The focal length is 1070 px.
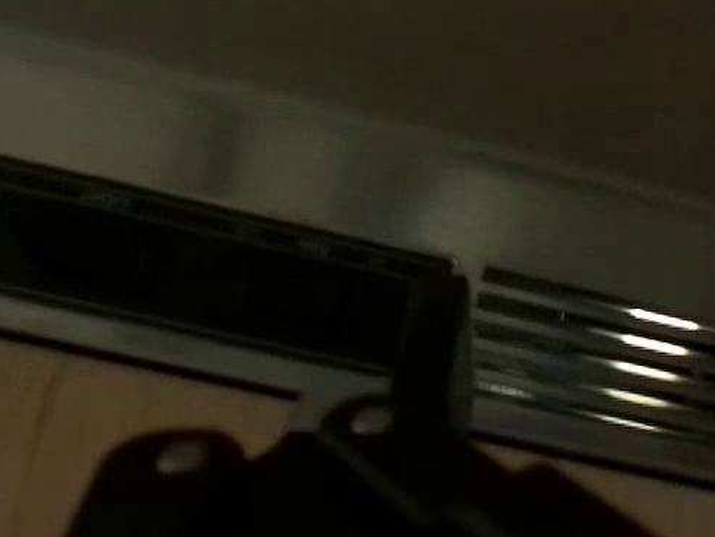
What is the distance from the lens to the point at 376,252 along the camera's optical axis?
249 millimetres

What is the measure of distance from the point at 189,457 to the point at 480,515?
3.3cm

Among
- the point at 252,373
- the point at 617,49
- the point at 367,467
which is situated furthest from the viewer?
the point at 252,373

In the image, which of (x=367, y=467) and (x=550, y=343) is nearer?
(x=367, y=467)

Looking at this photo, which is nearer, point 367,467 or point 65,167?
point 367,467

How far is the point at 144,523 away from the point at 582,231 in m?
0.16

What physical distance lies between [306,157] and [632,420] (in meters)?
0.10

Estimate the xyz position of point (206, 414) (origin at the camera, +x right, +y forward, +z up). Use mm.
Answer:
(-31, 244, -31)

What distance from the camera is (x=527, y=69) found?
230 millimetres

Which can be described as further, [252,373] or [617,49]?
[252,373]

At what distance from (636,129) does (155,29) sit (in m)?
0.11

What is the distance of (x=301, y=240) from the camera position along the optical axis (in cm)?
25.0

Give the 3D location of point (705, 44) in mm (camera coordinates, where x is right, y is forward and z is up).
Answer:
(71, 210, 46)

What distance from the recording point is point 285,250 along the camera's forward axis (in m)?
0.25

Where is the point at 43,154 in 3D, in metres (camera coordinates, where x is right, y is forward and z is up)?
(-0.069, 0.257, 0.026)

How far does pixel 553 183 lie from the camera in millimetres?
250

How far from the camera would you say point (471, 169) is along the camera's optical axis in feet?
0.82

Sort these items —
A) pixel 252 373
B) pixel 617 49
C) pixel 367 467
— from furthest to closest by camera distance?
pixel 252 373, pixel 617 49, pixel 367 467

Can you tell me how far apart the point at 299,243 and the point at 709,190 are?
96mm

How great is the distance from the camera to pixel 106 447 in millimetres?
244

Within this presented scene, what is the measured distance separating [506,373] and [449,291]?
96 millimetres

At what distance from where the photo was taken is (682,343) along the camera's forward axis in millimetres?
241

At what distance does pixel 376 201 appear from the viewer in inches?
9.88
